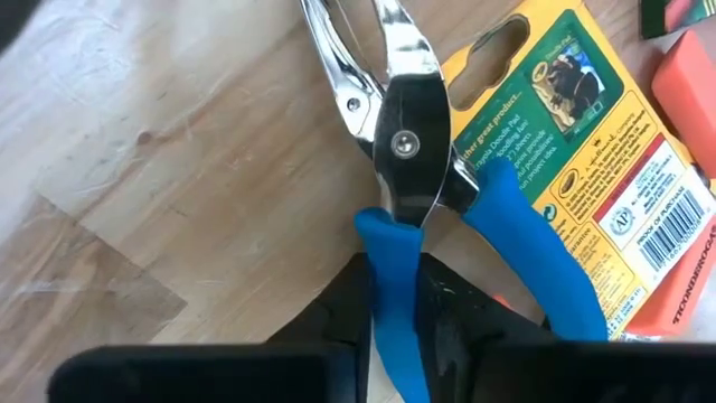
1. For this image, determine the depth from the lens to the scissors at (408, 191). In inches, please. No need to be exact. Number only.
4
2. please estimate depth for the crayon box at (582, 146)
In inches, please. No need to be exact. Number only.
4
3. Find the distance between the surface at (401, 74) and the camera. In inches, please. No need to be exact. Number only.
3
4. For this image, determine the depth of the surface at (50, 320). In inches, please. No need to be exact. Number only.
3
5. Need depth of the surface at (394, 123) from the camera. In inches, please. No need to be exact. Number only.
3
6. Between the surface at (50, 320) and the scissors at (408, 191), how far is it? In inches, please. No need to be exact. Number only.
4
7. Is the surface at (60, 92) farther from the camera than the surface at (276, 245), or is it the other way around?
surface at (276, 245)
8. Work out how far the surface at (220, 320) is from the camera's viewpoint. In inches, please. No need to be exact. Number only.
4
